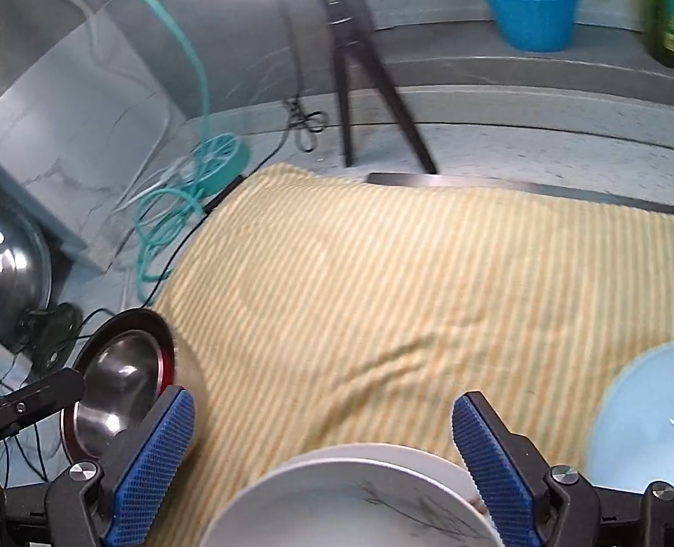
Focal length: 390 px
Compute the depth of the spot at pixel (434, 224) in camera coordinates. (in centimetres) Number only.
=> 31.0
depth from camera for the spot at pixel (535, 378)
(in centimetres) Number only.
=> 21.0
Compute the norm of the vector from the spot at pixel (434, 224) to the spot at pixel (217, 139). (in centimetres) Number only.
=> 40.3
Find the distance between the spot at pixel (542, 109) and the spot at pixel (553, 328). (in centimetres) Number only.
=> 26.0
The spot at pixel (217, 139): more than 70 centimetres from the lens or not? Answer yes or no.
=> no
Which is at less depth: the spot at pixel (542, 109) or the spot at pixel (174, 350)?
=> spot at pixel (174, 350)
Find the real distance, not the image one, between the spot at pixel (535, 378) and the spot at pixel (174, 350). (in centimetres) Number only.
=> 23.5
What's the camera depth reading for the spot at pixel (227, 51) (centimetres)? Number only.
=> 46.9
